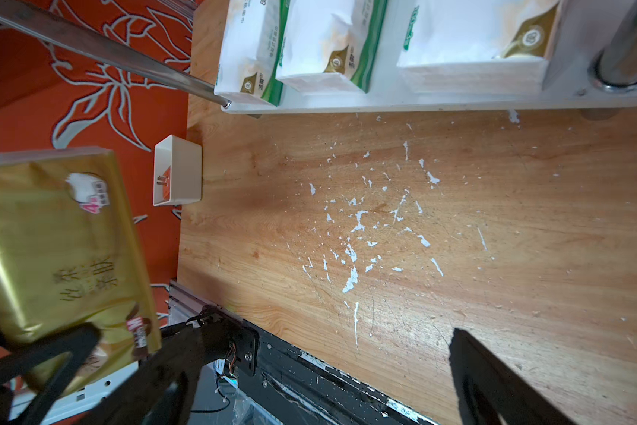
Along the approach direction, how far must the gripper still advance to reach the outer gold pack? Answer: 6.6 cm
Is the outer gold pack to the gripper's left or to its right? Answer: left
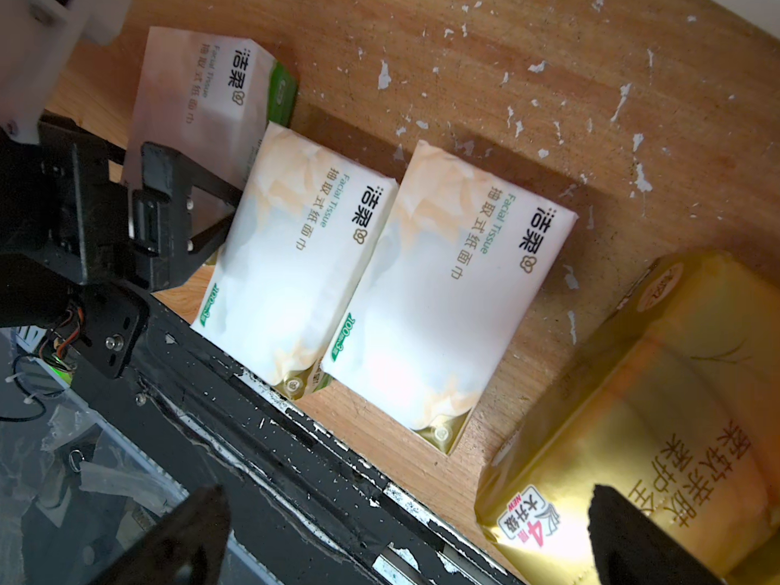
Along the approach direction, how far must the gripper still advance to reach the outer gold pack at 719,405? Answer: 4.6 cm
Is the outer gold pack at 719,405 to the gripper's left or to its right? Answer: right
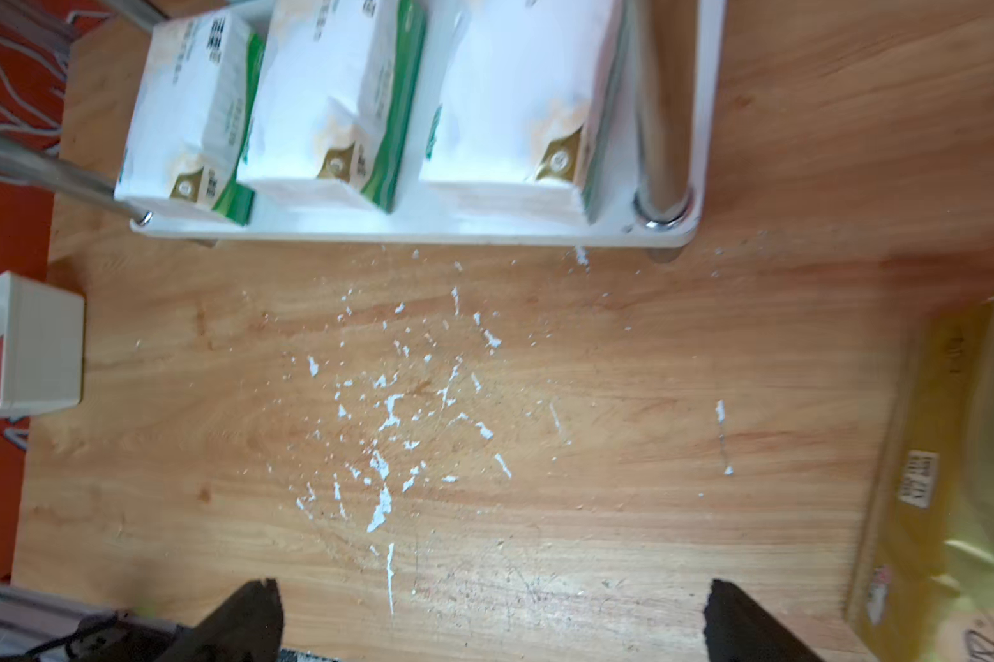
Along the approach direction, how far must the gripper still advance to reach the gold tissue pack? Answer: 4.6 cm
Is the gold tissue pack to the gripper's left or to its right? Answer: right
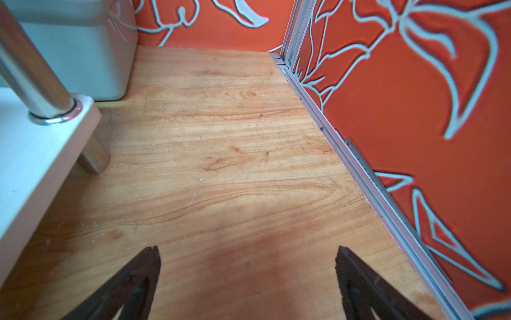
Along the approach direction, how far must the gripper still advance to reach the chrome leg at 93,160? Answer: 8.1 cm
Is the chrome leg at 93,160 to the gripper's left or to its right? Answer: left
